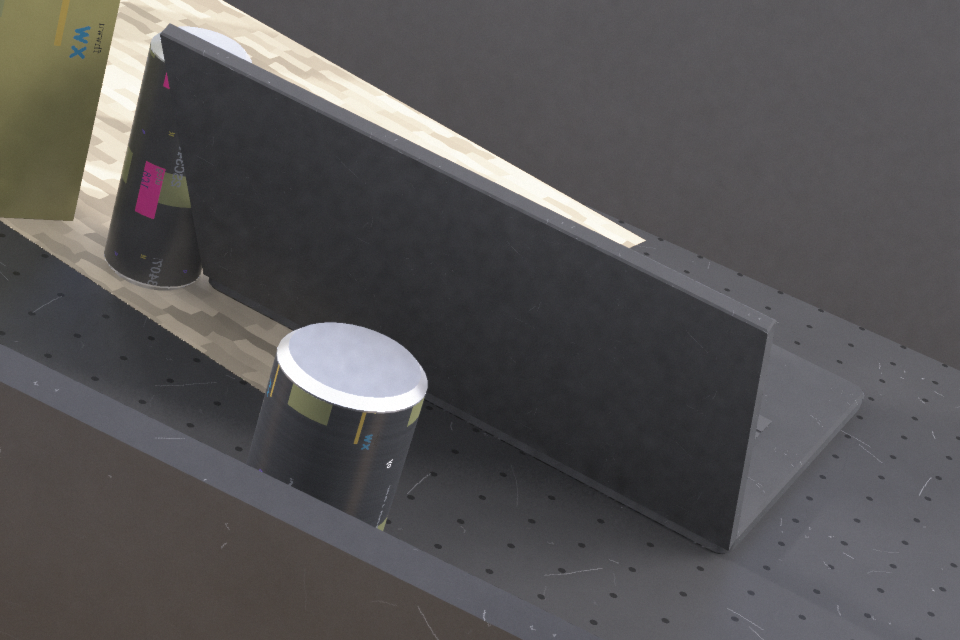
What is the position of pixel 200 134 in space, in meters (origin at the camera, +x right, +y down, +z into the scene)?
(-0.137, -0.091, 1.133)

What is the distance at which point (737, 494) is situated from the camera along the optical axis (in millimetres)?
1105

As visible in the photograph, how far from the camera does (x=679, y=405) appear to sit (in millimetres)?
1073

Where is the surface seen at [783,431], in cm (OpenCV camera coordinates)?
(16.6, 6.1, 126.1)

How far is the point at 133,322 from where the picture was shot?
119.8 centimetres

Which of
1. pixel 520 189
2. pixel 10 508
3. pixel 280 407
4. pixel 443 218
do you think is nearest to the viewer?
pixel 10 508

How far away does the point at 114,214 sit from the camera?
1.23 meters

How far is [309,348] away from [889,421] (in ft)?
1.54

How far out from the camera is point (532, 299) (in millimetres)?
1075

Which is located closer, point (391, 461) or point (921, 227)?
point (391, 461)

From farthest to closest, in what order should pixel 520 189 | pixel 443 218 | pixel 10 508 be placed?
pixel 520 189, pixel 443 218, pixel 10 508

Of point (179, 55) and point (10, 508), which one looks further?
point (179, 55)

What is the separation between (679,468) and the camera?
111.7 cm

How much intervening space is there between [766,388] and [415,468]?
24.5 cm

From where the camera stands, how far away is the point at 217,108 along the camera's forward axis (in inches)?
43.50

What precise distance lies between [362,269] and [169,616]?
1.229 ft

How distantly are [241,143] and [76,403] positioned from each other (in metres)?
0.35

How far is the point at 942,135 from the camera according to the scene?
171.4 centimetres

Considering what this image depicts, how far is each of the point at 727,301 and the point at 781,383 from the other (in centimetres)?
32.2

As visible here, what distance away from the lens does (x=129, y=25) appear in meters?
1.52

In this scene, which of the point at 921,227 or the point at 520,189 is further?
the point at 921,227

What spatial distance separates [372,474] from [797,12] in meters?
0.85

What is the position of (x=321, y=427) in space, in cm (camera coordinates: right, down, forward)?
(-6.6, 4.5, 96.3)
